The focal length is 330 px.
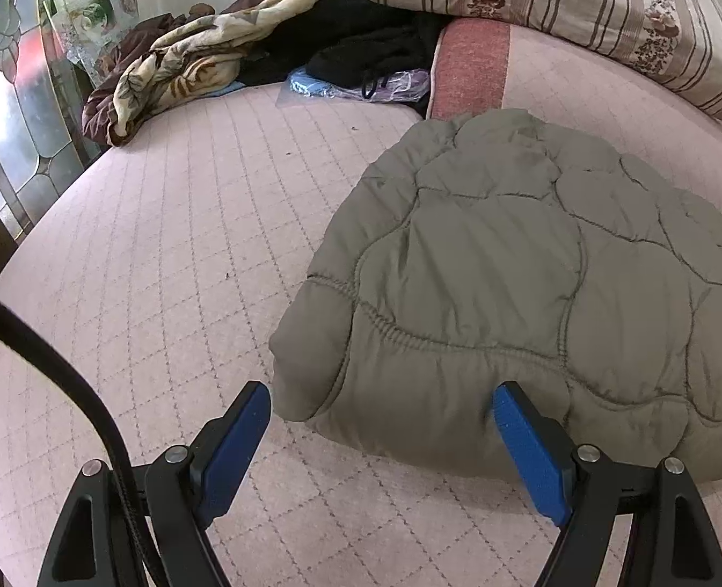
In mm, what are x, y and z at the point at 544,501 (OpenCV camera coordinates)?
(46, 53, 62)

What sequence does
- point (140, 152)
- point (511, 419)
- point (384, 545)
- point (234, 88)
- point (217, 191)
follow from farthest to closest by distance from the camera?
1. point (234, 88)
2. point (140, 152)
3. point (217, 191)
4. point (384, 545)
5. point (511, 419)

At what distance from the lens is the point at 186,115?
17.44 inches

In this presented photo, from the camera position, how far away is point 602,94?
1.045 ft

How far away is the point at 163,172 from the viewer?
0.354 m

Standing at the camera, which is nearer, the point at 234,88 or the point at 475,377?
the point at 475,377

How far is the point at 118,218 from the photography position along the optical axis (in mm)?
306

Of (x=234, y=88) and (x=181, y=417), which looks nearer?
(x=181, y=417)

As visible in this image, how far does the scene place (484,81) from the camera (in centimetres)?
37.5

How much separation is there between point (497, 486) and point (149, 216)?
401 millimetres

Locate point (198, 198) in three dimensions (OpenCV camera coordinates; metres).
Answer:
(-0.177, -0.103, 0.318)

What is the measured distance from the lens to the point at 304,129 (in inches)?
15.55

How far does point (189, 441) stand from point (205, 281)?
13.0 centimetres

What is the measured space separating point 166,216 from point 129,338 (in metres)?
0.147

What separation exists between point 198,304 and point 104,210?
0.244 m

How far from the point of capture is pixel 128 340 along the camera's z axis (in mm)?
215

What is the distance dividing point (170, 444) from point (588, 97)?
606 millimetres

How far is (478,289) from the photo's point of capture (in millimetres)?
140

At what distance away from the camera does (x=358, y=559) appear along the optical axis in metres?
0.137

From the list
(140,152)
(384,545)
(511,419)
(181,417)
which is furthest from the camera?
(140,152)

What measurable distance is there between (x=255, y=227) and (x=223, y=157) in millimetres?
154

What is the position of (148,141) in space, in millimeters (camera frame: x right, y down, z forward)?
(-344, -241, 408)

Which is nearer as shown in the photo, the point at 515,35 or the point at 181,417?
the point at 181,417
